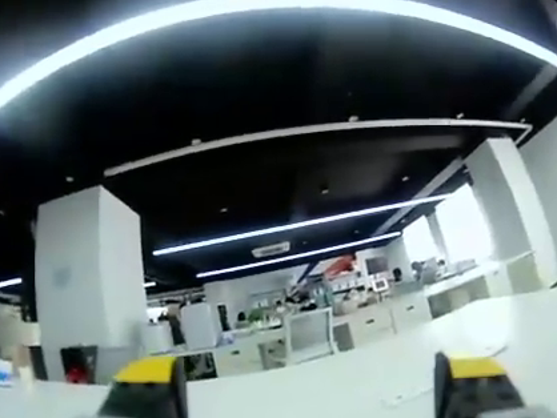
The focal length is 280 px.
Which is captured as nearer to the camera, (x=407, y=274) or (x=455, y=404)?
(x=455, y=404)

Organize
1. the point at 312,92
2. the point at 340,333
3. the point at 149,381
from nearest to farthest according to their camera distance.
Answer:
1. the point at 149,381
2. the point at 340,333
3. the point at 312,92

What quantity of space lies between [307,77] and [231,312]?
4.21m

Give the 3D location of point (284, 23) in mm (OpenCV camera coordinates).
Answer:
(8, -1462, 1859)

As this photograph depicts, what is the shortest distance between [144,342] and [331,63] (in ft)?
10.33

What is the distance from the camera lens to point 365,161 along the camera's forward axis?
3.90m

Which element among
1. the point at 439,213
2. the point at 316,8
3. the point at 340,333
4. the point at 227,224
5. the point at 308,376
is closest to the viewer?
the point at 308,376

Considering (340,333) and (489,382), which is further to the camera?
(340,333)

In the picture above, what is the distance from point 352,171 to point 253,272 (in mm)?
2700

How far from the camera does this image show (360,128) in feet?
10.45

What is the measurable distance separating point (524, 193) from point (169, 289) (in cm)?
685.0

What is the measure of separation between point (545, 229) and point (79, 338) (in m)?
6.55

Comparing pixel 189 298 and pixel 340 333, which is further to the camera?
pixel 189 298

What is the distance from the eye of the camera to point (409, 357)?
1.987ft

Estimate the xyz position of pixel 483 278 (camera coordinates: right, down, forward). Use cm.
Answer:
(226.7, 75.4, 245.3)

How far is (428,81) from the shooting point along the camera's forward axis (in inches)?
102.94

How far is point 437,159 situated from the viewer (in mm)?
4202

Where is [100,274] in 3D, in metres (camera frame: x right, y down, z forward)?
(-1.804, 0.615, 2.354)

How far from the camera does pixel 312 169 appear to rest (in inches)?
150.56

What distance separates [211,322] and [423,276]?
151.13 inches

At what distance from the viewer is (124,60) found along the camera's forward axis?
1780mm

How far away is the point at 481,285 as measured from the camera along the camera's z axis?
2.48m

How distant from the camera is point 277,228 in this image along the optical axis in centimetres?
505.7
